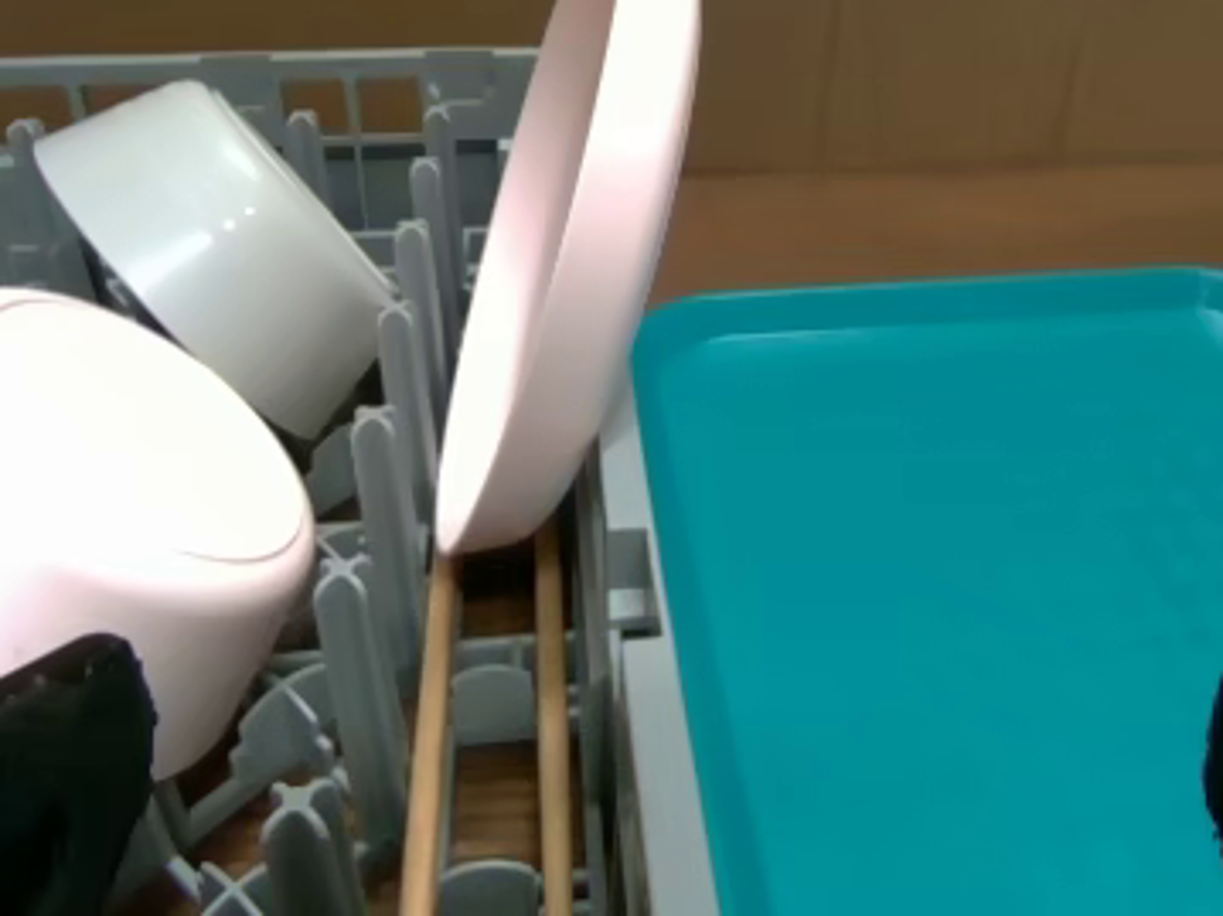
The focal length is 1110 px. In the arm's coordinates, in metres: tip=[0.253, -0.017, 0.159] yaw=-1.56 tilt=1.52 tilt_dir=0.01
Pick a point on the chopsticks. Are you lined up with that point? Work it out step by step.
Chopsticks: at (427, 747)
Going straight down, the gripper lands: below the picture
Offset right in the picture ≈ -0.054 m
Offset up in the picture ≈ 0.104 m
Picture right, in the arm's axes = (cos(yaw), sin(yaw)) = (cos(-1.56), sin(-1.56)) = (0.011, -1.000)
Picture up, in the arm's axes = (-sin(yaw), cos(yaw)) = (1.000, 0.011)
Move = offset right × picture right + offset up × picture up = -0.054 × (0.011, -1.000) + 0.104 × (1.000, 0.011) = (0.103, 0.055) m
New position = tip + move = (0.253, -0.017) + (0.103, 0.055) = (0.356, 0.038) m
Distance to move = √(0.103² + 0.055²) = 0.117 m
Lined up (within 0.02 m)? 0.117 ≥ 0.02, so no
